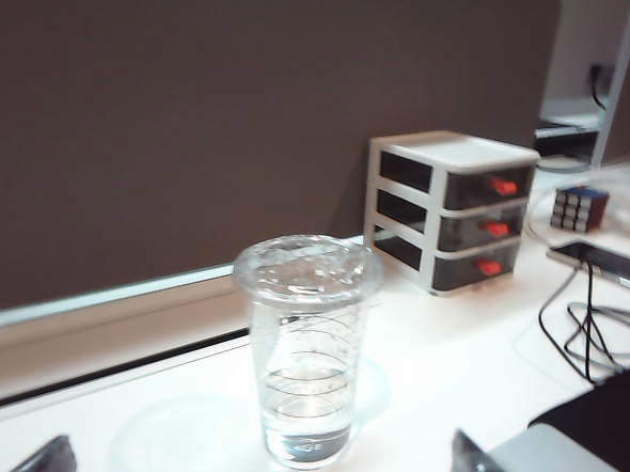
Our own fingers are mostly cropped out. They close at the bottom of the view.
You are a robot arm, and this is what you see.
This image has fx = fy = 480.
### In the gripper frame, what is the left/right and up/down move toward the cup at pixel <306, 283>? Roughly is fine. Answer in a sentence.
Aligning the claw with the cup at pixel <306, 283> in gripper coordinates takes 1cm right and 7cm down.

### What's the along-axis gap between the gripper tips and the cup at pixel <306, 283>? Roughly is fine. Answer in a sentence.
Measured along the approach axis, the fingertips are short of the cup at pixel <306, 283> by 18cm.

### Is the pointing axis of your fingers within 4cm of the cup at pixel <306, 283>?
no

